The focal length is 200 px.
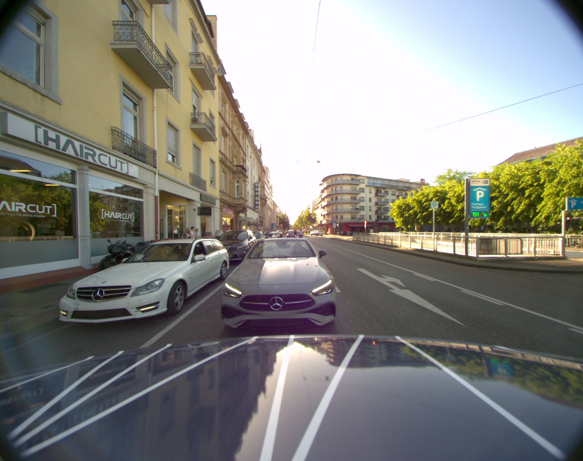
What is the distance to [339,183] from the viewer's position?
60.3 m

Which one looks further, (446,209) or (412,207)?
(412,207)

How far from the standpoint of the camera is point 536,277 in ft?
23.5

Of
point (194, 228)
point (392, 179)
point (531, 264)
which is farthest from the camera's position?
point (392, 179)

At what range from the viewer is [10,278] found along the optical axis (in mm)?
5049

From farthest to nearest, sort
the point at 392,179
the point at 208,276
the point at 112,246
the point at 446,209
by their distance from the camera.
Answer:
the point at 392,179
the point at 446,209
the point at 112,246
the point at 208,276

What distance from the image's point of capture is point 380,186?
65381 mm

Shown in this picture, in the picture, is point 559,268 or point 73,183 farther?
point 559,268

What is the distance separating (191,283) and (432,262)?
11650 millimetres

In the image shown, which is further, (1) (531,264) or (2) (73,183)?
(1) (531,264)

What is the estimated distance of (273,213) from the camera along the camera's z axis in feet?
258

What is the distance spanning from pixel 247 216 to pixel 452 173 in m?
44.8

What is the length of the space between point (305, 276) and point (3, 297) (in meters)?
7.05

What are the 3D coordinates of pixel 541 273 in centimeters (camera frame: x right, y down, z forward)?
(888, 147, 731)

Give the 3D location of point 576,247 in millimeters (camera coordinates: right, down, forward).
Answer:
(19690, 1052, 14217)

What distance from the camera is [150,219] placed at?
386 inches

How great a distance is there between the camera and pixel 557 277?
7.12m

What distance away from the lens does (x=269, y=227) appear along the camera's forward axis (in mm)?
61155

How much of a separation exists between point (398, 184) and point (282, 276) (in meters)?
77.7

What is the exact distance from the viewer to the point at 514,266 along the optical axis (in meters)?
8.53

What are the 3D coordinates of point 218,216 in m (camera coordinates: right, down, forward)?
(-6.80, -1.53, 18.88)

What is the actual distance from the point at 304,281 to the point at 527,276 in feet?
29.9

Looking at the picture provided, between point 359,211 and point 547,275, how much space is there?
55520 millimetres
